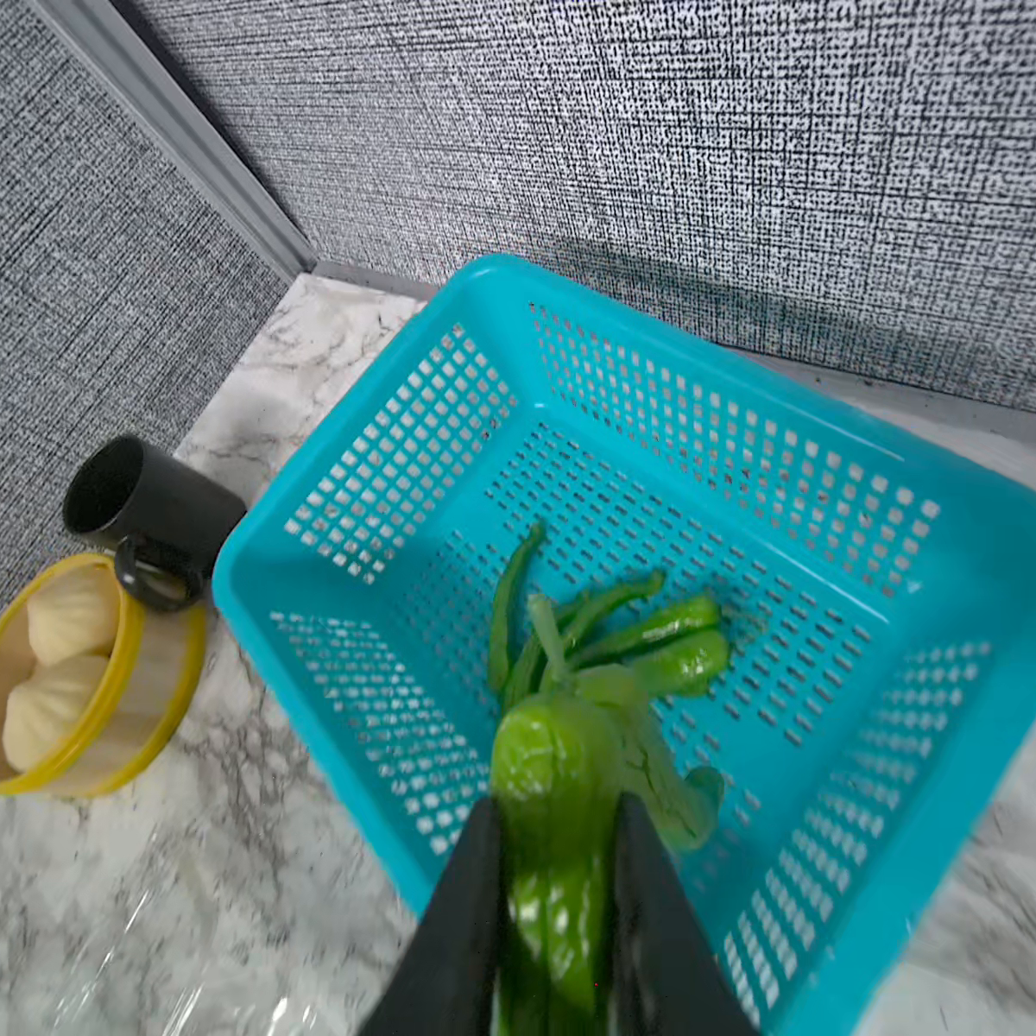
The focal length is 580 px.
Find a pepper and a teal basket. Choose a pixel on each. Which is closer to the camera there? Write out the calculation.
Pepper: at (536, 533), depth ≈ 38.0 cm
Teal basket: at (893, 573), depth ≈ 28.4 cm
Comparison: 28.4 < 38.0
Answer: teal basket
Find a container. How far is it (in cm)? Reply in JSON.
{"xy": [139, 703], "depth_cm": 41.3}
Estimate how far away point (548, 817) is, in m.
0.085
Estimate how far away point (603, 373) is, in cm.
35.5
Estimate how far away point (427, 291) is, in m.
0.568
